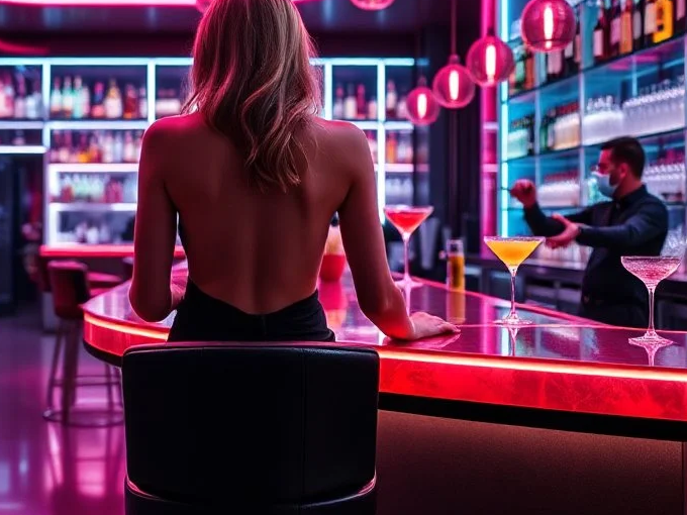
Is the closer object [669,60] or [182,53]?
[669,60]

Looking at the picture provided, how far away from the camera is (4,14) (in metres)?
8.63

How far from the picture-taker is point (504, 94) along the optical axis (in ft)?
25.6

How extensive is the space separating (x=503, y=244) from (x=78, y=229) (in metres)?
7.91

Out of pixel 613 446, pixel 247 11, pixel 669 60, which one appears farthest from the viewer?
pixel 669 60

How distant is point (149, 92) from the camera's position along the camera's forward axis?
9.84 m

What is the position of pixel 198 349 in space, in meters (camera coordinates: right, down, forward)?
(-0.21, 0.13, 1.43)

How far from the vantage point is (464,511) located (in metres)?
2.27

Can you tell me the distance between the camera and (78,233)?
31.9ft

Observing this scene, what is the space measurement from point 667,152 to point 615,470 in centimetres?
368

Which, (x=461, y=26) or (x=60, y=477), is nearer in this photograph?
(x=60, y=477)

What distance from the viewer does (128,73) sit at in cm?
1002

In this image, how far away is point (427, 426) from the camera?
2.33 metres

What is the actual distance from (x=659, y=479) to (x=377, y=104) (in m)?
8.01

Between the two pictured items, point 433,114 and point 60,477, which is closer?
point 60,477

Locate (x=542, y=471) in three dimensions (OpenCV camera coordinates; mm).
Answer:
(430, 466, 2228)

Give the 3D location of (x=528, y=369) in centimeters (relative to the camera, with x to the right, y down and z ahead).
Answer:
(34, 20, 186)

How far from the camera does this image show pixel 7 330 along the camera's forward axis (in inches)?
397

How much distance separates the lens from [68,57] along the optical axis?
31.6 feet

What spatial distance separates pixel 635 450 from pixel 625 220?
227cm

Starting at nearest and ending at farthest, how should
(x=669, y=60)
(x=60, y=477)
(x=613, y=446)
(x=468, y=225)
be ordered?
(x=613, y=446), (x=60, y=477), (x=669, y=60), (x=468, y=225)

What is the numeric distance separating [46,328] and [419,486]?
7.98m

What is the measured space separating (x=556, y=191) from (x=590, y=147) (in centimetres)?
46
